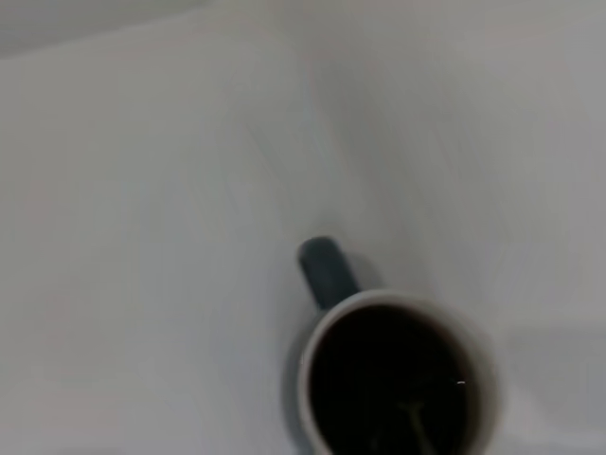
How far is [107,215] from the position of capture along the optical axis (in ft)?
1.058

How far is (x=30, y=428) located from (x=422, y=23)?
325 mm

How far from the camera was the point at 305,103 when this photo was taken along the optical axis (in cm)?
35.0

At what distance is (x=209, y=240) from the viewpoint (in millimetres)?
321

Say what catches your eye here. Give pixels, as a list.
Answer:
- pink spoon (414, 418)

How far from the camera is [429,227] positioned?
330mm

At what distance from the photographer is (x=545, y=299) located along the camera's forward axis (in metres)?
0.323

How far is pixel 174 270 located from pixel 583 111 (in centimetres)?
26.6

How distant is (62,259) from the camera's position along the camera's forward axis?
0.314 m

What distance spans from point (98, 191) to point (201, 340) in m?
0.104

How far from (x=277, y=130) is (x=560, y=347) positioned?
201 mm

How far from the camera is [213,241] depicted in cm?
32.1

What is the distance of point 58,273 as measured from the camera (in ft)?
1.022

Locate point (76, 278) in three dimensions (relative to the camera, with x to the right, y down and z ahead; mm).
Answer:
(-126, 27, 311)

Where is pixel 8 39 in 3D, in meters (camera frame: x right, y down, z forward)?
(-0.183, -0.115, 0.352)
